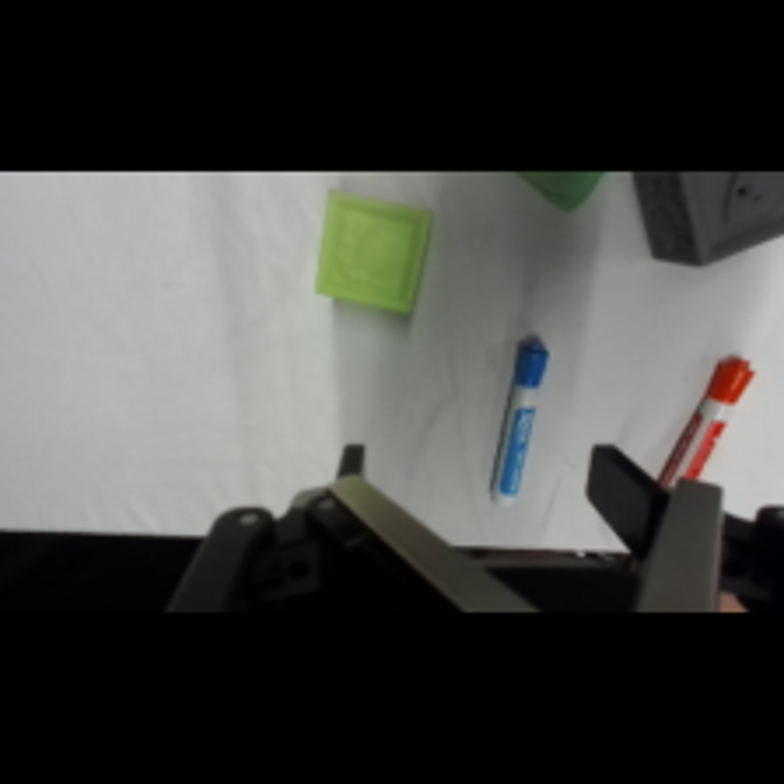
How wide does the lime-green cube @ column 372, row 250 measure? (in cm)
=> roughly 5.3 cm
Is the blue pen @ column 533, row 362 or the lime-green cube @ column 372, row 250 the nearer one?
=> The lime-green cube, I think.
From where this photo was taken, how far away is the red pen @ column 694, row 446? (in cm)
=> Roughly 29.6 cm from the viewpoint.
